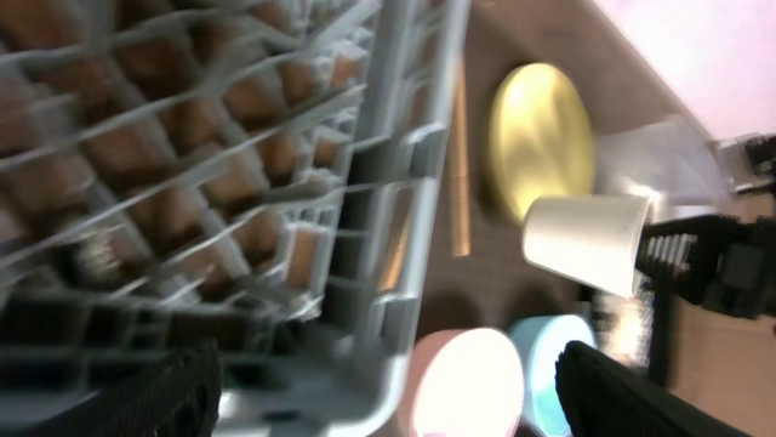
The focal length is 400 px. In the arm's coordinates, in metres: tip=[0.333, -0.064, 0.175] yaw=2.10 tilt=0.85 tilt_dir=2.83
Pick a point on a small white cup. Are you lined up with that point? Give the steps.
Small white cup: at (585, 240)
Where the gripper would land, going straight down: (199, 292)
Error right in the image ≈ 0.221 m
Error up in the image ≈ 0.032 m
Image right, in the arm's axes = (cos(yaw), sin(yaw)) = (cos(2.10), sin(2.10)) = (-0.505, 0.863)
Image up, in the arm's axes = (-sin(yaw), cos(yaw)) = (-0.863, -0.505)
Move = error right * image right + error up * image up = 0.221 * (-0.505, 0.863) + 0.032 * (-0.863, -0.505) = (-0.139, 0.175) m
Target = tip + move = (0.333, -0.064) + (-0.139, 0.175) = (0.194, 0.111) m
Length of the move = sqrt((-0.139)^2 + 0.175^2) = 0.223 m
Lined up (within 0.02 m)? 0.223 >= 0.02, so no
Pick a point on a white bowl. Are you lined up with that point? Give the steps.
White bowl: at (466, 382)
Where the gripper would land, going straight down: (199, 292)
Error right in the image ≈ 0.192 m
Error up in the image ≈ -0.081 m
Image right, in the arm's axes = (cos(yaw), sin(yaw)) = (cos(2.10), sin(2.10)) = (-0.505, 0.863)
Image up, in the arm's axes = (-sin(yaw), cos(yaw)) = (-0.863, -0.505)
Move = error right * image right + error up * image up = 0.192 * (-0.505, 0.863) + (-0.081) * (-0.863, -0.505) = (-0.027, 0.207) m
Target = tip + move = (0.333, -0.064) + (-0.027, 0.207) = (0.306, 0.143) m
Length of the move = sqrt((-0.027)^2 + 0.207^2) = 0.209 m
Lined up (within 0.02 m)? 0.209 >= 0.02, so no
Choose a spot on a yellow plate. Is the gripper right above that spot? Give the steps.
Yellow plate: at (542, 138)
Where the gripper would land, going straight down: (199, 292)
Error right in the image ≈ 0.355 m
Error up in the image ≈ 0.151 m
Image right, in the arm's axes = (cos(yaw), sin(yaw)) = (cos(2.10), sin(2.10)) = (-0.505, 0.863)
Image up, in the arm's axes = (-sin(yaw), cos(yaw)) = (-0.863, -0.505)
Move = error right * image right + error up * image up = 0.355 * (-0.505, 0.863) + 0.151 * (-0.863, -0.505) = (-0.310, 0.230) m
Target = tip + move = (0.333, -0.064) + (-0.310, 0.230) = (0.023, 0.166) m
Length of the move = sqrt((-0.310)^2 + 0.230^2) = 0.386 m
Lined up (within 0.02 m)? 0.386 >= 0.02, so no
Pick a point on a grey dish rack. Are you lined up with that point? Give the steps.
Grey dish rack: at (241, 182)
Where the gripper would land, going straight down: (199, 292)
Error right in the image ≈ 0.021 m
Error up in the image ≈ 0.065 m
Image right, in the arm's axes = (cos(yaw), sin(yaw)) = (cos(2.10), sin(2.10)) = (-0.505, 0.863)
Image up, in the arm's axes = (-sin(yaw), cos(yaw)) = (-0.863, -0.505)
Move = error right * image right + error up * image up = 0.021 * (-0.505, 0.863) + 0.065 * (-0.863, -0.505) = (-0.067, -0.015) m
Target = tip + move = (0.333, -0.064) + (-0.067, -0.015) = (0.266, -0.079) m
Length of the move = sqrt((-0.067)^2 + (-0.015)^2) = 0.069 m
Lined up (within 0.02 m)? 0.069 >= 0.02, so no
